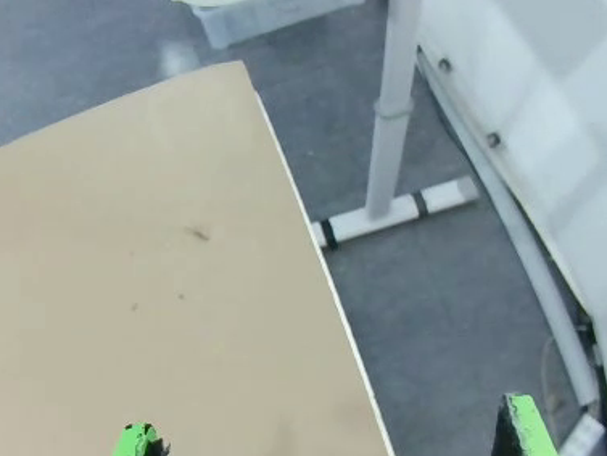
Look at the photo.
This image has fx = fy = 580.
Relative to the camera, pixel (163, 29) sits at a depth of 1.7 m.
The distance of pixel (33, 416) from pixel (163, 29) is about 1.6 m.
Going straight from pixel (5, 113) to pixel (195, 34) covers 0.6 m.
